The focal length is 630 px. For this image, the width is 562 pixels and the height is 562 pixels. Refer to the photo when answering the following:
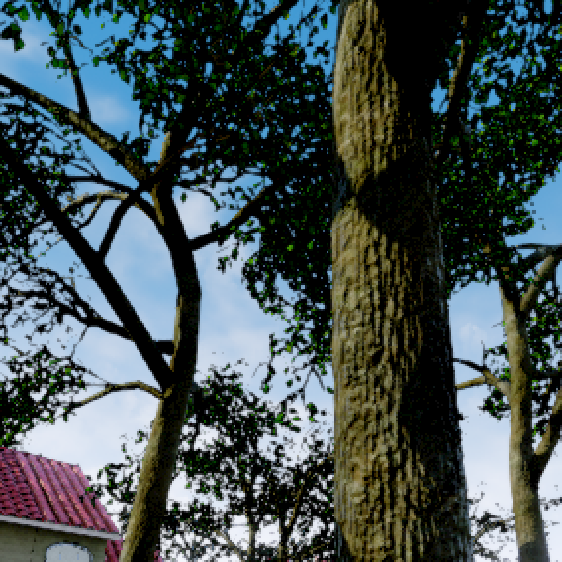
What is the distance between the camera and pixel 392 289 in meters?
4.08

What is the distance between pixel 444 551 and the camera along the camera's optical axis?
335 centimetres

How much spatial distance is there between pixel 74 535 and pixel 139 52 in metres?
17.4

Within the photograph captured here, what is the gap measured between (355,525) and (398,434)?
0.60m

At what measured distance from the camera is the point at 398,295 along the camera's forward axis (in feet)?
13.3

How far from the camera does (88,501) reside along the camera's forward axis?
81.5ft

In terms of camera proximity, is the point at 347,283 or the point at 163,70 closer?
the point at 347,283

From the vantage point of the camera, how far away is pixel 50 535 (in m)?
22.1

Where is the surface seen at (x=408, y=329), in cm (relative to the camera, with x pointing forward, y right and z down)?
(393, 78, 32)

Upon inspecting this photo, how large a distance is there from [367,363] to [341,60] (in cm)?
245

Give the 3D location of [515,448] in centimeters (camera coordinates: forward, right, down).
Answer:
(2195, 830, 598)

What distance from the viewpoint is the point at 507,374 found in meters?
30.5

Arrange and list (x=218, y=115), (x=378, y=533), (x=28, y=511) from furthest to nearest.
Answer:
(x=28, y=511) > (x=218, y=115) > (x=378, y=533)

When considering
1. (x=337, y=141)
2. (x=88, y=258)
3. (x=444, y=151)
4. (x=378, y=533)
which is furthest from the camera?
(x=444, y=151)

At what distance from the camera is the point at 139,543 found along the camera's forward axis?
10602 millimetres

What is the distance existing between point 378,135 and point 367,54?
2.23 feet

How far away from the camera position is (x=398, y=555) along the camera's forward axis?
132 inches

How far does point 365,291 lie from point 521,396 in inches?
816

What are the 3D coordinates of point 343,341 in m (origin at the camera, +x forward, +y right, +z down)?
(4.15, 0.40, 0.42)

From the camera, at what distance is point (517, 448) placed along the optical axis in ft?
71.8

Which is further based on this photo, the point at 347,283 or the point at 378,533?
the point at 347,283

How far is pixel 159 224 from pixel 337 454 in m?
12.7

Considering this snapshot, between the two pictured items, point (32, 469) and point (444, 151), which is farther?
point (32, 469)
